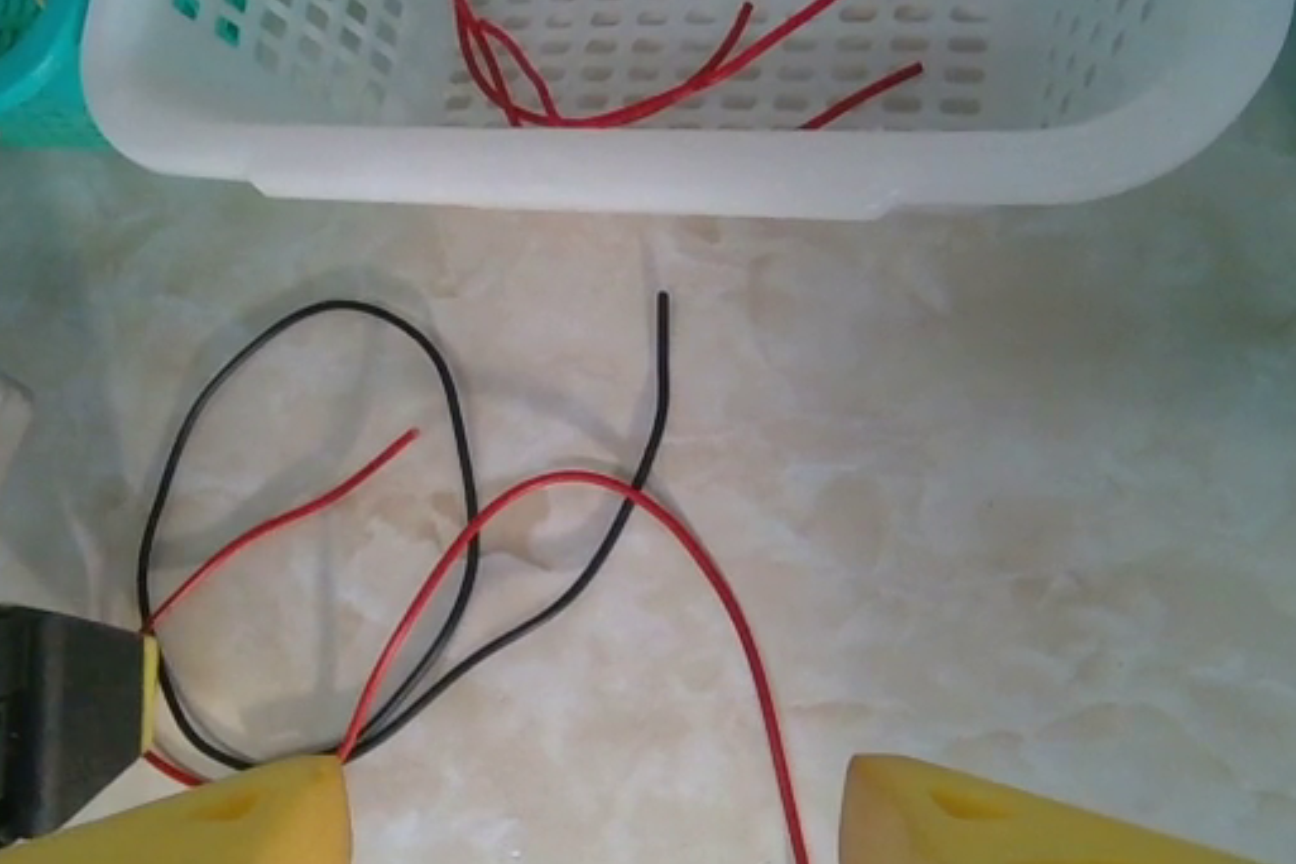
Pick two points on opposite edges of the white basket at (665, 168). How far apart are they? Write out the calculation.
Actual size ≈ 26.2 cm
Edges: (84, 17), (1289, 17)
Size in the image = 1289 - 84 = 1205 px
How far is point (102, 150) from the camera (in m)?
0.387
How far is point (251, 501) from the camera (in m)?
0.334
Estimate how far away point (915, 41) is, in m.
0.285
